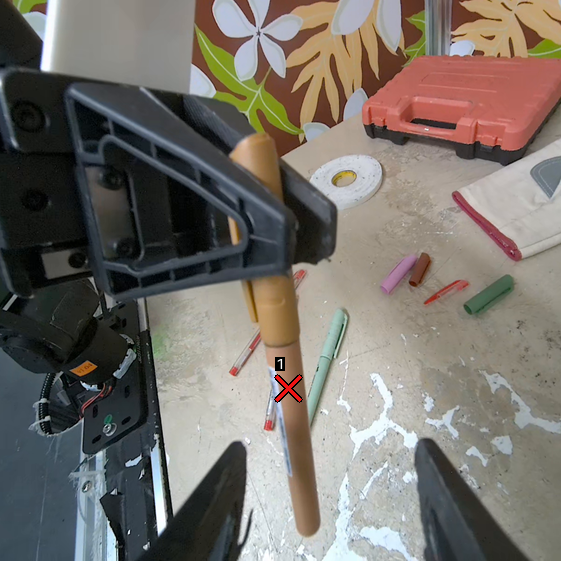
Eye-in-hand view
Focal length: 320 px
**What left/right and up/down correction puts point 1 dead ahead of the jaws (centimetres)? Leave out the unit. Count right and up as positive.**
[-1.3, 1.1]

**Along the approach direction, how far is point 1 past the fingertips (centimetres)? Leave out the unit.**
1.6

